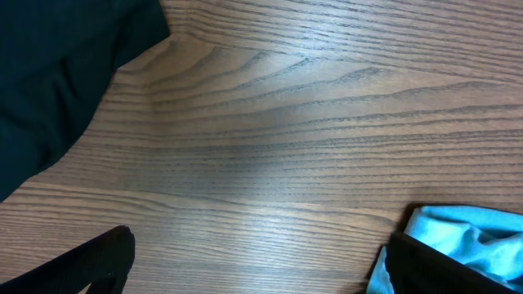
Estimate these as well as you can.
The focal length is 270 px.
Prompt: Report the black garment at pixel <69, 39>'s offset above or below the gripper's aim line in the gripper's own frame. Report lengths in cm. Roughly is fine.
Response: 6 cm up

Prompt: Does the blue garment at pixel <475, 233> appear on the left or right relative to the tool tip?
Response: right

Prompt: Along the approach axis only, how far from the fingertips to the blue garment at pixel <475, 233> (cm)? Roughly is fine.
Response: roughly 9 cm

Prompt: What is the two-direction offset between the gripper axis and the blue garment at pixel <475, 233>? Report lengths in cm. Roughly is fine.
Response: 18 cm to the right, then 9 cm down

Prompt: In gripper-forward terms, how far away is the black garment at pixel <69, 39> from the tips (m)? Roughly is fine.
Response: roughly 0.10 m

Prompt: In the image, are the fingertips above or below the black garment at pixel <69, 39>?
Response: below

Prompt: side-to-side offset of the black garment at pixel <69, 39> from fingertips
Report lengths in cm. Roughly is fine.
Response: 12 cm to the left

